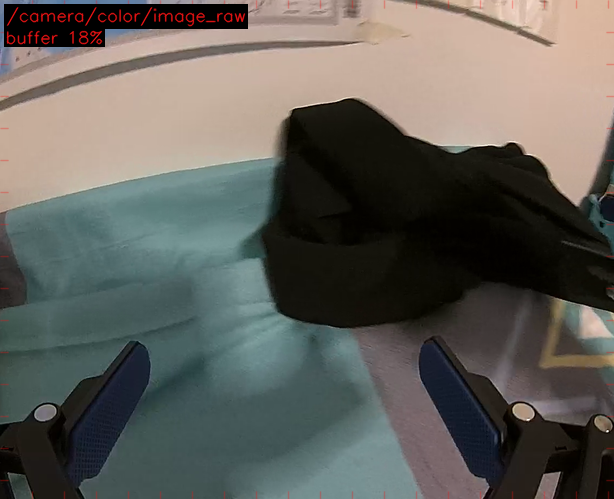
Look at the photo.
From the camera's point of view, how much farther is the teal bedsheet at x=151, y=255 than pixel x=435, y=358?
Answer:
13.3cm
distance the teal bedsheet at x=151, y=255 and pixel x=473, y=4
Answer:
37.4cm
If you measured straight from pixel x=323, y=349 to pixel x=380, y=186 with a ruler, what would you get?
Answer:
10.1cm
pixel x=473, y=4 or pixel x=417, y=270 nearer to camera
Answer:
pixel x=417, y=270
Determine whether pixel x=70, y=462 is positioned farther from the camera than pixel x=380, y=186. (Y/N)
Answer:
N
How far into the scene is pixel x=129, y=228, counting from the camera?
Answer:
24.9cm
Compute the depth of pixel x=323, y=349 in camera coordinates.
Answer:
17.3cm
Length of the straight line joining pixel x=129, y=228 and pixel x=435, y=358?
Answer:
24.6cm
